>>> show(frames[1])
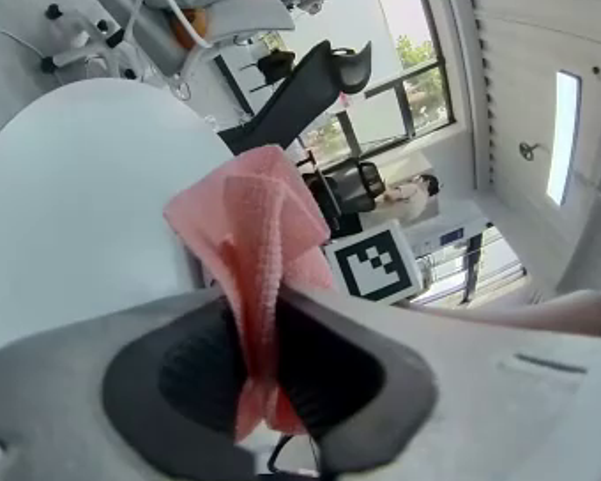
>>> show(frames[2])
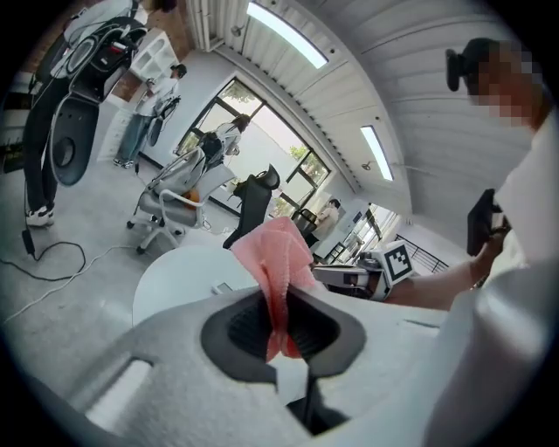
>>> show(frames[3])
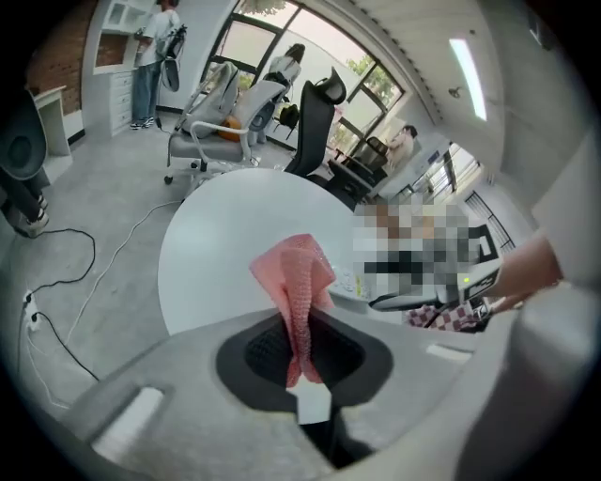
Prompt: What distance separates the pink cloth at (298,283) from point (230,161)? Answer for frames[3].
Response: 983 mm

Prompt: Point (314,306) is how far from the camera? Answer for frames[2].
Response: 68 mm

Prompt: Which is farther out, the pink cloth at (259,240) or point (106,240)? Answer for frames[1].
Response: point (106,240)

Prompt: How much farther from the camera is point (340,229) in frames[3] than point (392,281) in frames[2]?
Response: 186 mm

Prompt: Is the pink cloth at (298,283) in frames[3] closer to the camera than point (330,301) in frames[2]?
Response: nope

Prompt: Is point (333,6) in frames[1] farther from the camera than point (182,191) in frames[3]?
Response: yep

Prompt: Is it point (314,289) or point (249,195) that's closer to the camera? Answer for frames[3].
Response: point (314,289)

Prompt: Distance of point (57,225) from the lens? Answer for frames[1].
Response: 150 mm

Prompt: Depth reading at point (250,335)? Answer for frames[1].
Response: 104 mm

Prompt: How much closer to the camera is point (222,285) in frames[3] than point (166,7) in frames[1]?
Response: 500 mm

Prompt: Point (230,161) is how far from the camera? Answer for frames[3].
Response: 799 mm

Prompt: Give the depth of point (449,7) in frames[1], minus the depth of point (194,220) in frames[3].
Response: 1887 mm

